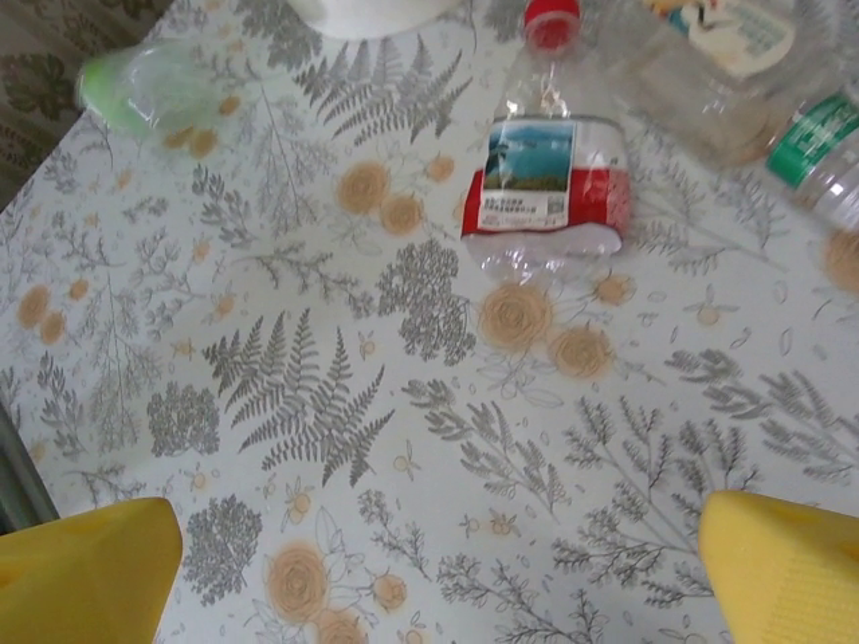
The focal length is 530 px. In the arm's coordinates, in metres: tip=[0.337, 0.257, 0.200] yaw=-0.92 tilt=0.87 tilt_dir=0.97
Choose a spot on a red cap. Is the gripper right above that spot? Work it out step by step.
Red cap: at (550, 19)
Where the gripper would land: (568, 521)
Error right in the picture ≈ 0.024 m (measured in the arm's xy plane; from this camera angle, the point appears left of the landing spot)
Error up in the picture ≈ 0.268 m
Picture right, in the arm's axes = (cos(yaw), sin(yaw)) = (cos(-0.92), sin(-0.92)) = (0.606, -0.796)
Picture up, in the arm's axes = (-sin(yaw), cos(yaw)) = (0.796, 0.606)
Move = error right * picture right + error up * picture up = 0.024 * (0.606, -0.796) + 0.268 * (0.796, 0.606) = (0.228, 0.143) m
Target = tip + move = (0.337, 0.257) + (0.228, 0.143) = (0.565, 0.400) m
Length of the move = sqrt(0.228^2 + 0.143^2) = 0.269 m
Lined up (within 0.02 m)? 0.269 >= 0.02, so no
